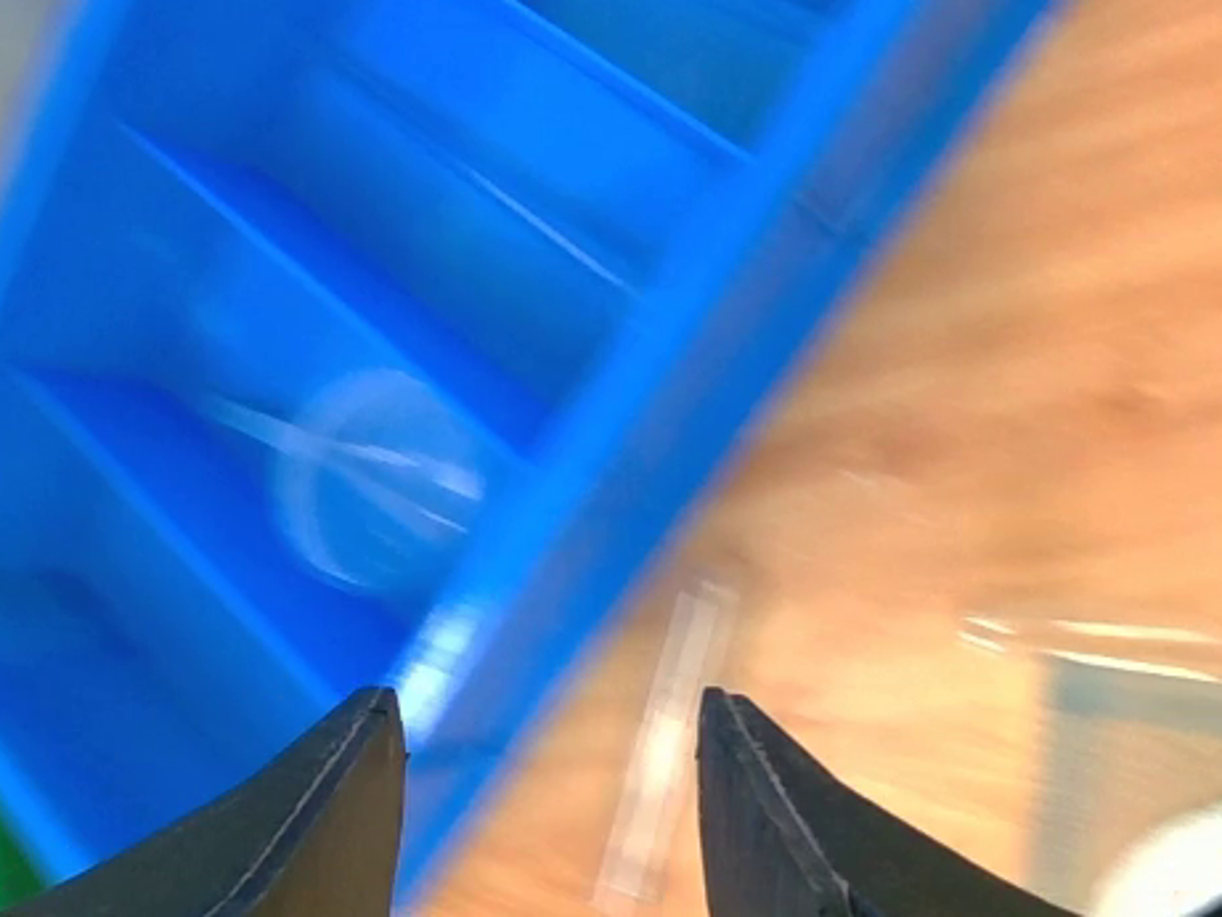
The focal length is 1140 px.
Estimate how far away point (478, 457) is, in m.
0.331
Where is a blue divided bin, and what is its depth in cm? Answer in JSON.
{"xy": [446, 210], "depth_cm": 33.6}
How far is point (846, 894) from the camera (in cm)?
8.1
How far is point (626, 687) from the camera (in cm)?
32.0
